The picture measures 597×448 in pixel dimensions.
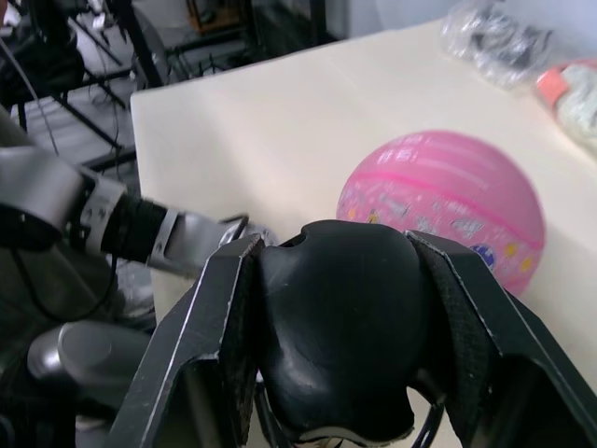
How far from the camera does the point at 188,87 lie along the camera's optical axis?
30.34 inches

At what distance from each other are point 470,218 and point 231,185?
36.1 cm

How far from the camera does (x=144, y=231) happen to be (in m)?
0.320

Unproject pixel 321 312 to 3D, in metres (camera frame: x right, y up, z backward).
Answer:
(0.004, -0.017, -0.070)

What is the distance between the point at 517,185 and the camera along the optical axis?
0.271 m

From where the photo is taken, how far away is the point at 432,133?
30.8 cm

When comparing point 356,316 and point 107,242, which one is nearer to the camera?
point 356,316

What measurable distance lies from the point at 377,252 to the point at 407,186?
0.210 meters

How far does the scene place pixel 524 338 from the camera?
0.059 metres

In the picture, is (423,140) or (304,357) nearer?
(304,357)

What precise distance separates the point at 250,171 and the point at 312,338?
50.5cm

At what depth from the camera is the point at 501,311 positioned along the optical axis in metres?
0.062

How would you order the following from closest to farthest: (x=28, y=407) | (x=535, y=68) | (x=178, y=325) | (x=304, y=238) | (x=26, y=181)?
(x=178, y=325), (x=304, y=238), (x=26, y=181), (x=28, y=407), (x=535, y=68)

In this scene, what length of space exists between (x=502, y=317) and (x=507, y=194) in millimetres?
238

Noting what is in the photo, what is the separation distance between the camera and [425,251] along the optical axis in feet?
0.276

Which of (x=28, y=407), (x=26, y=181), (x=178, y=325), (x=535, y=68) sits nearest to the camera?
(x=178, y=325)

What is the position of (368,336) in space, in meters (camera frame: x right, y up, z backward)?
(0.013, -0.021, -0.067)

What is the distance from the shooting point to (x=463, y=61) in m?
0.719

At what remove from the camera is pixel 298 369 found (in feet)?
0.215

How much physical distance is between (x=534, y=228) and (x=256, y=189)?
351 millimetres

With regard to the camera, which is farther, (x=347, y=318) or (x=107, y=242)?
(x=107, y=242)

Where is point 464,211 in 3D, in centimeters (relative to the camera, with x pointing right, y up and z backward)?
(11.9, 0.6, -26.0)

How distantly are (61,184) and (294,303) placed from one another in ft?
0.985
